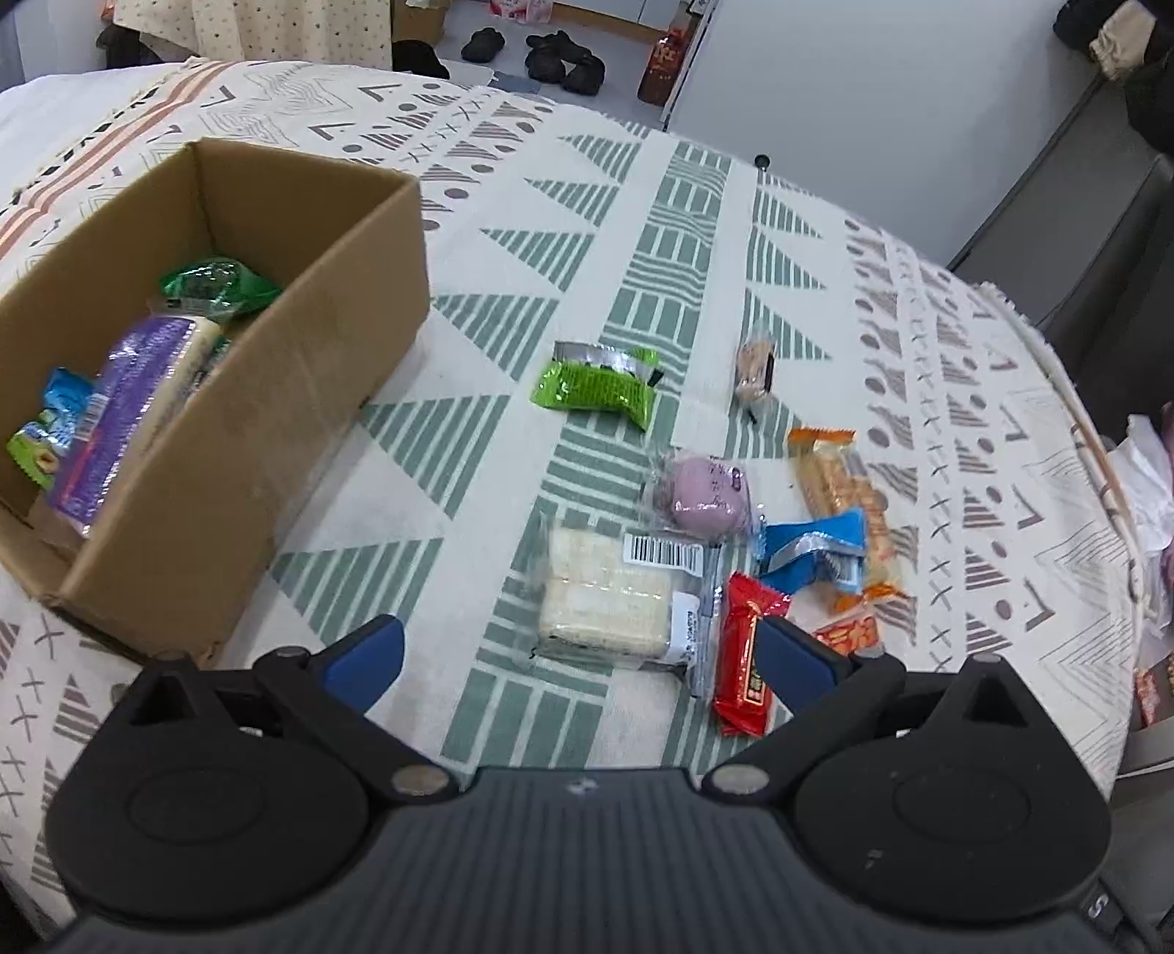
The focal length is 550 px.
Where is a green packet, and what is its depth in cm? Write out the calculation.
Location: (585, 376)
Endpoints: (547, 367), (653, 391)
Apparent size = √((653 - 547)² + (391 - 367)²) = 109 px
True size ≈ 5.6 cm
Depth = focal length × true size / apparent size = 550 × 5.6 / 109 = 28.3 cm
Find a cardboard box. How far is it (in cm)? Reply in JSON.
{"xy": [177, 551], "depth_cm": 12.3}
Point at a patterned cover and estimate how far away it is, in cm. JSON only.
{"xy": [572, 223], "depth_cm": 35.2}
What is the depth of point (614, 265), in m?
0.338
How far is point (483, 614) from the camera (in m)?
0.212
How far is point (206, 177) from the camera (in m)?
0.200
